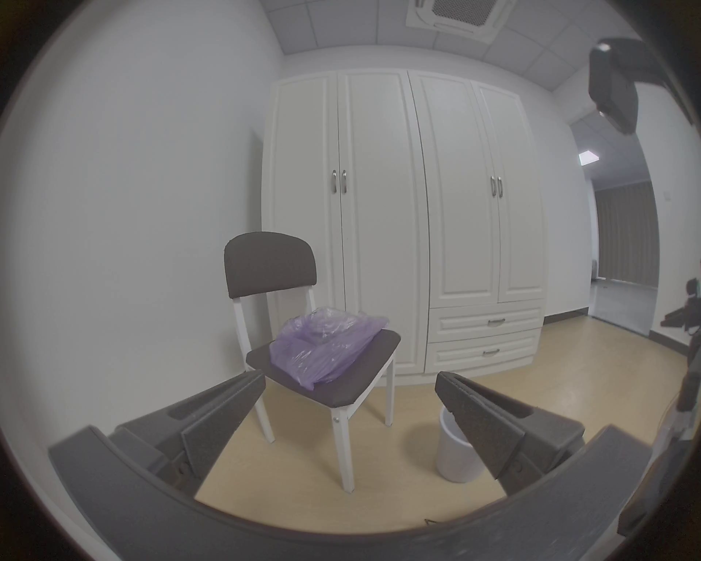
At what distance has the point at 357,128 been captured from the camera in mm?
765

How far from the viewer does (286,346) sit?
42.4 centimetres

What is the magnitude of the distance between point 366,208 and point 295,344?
2.132 feet

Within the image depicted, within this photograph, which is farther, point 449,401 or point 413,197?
point 413,197

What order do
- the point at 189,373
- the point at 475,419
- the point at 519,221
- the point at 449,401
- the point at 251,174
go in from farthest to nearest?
the point at 251,174 > the point at 519,221 > the point at 189,373 > the point at 449,401 > the point at 475,419

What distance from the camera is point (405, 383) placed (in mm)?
939

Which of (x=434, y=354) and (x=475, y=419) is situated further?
(x=434, y=354)

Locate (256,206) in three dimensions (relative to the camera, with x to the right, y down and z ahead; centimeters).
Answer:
(-63.1, -50.6, 115.0)

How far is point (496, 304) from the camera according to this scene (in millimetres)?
837

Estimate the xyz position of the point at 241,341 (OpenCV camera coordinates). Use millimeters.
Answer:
(-332, 182, 513)

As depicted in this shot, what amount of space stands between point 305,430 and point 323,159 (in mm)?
1217

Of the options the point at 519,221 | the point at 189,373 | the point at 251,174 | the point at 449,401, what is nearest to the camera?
the point at 449,401

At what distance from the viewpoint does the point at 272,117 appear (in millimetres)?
776

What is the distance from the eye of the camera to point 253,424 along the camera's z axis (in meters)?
0.667

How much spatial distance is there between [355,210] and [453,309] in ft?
2.186

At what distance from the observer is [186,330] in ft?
1.997

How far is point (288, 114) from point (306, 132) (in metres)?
0.178

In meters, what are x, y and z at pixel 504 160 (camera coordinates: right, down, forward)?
(0.824, -0.648, 0.728)

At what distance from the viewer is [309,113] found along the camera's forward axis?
76.4 cm

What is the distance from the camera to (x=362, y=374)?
40.0cm

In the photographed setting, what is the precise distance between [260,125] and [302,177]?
2.685 ft

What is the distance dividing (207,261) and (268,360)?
1.999 feet

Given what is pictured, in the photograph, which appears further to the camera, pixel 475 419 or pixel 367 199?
pixel 367 199
